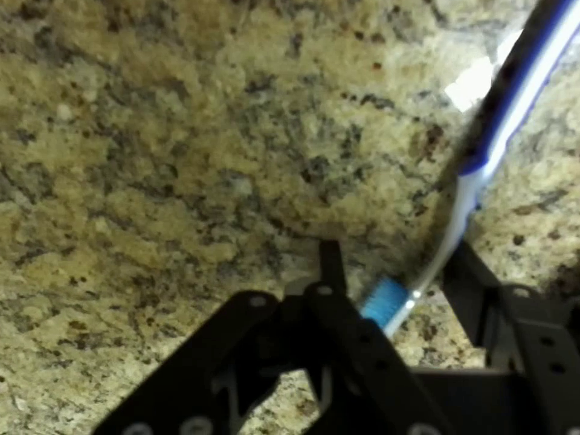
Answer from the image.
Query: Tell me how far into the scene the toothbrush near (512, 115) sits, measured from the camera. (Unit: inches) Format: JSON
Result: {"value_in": 5.4}
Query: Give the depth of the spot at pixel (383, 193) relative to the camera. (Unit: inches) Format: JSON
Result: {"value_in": 6.3}
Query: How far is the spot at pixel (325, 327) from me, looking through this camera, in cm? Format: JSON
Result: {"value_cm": 10.3}
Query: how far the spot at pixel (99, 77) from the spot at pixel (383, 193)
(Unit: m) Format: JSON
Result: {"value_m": 0.105}
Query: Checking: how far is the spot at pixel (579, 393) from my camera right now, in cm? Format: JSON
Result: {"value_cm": 7.6}
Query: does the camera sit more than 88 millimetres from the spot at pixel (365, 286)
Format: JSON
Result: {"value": true}
